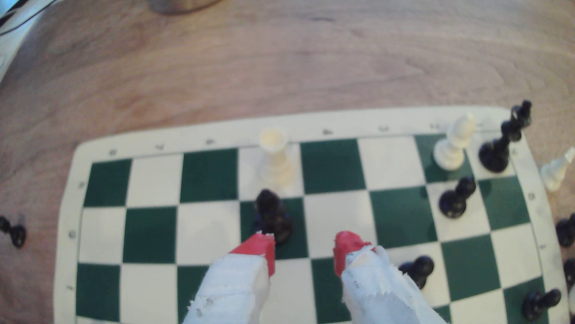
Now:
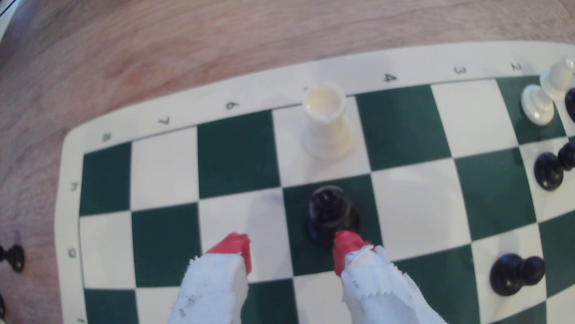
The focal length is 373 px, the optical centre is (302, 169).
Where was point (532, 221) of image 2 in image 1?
[434, 240]
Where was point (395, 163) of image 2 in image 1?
[322, 191]
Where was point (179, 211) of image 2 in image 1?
[163, 210]
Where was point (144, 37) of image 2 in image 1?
[149, 82]
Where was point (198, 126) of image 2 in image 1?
[184, 153]
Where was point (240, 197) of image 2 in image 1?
[209, 205]
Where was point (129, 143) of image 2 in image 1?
[131, 159]
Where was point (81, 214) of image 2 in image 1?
[84, 206]
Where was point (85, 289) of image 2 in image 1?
[79, 263]
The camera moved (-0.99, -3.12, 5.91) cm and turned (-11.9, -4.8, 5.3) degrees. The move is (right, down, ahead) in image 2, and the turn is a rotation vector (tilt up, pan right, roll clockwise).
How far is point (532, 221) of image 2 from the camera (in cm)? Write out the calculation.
Match in image 1: (434, 240)
Lens distortion: too large to triangulate
Depth by eye ≈ 13.4 cm
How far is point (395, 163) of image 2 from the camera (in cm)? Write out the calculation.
Match in image 1: (322, 191)
Lens distortion: small
With the camera's turn undone = (322, 191) rotated by (11.9, 4.8, -5.3) degrees = (352, 110)
Disparity in y = 110 - 163 = -53 px
Pixels from centre = 110 - 169 = -59 px
Depth = (focal length * move down - pixels from centre * move ahead) / disparity = (373 * (-3.12) - (-59) * 5.91) / (-53) = (-1163.76 - (-348.69)) / (-53) = -815.07 / (-53) = 15.4 cm
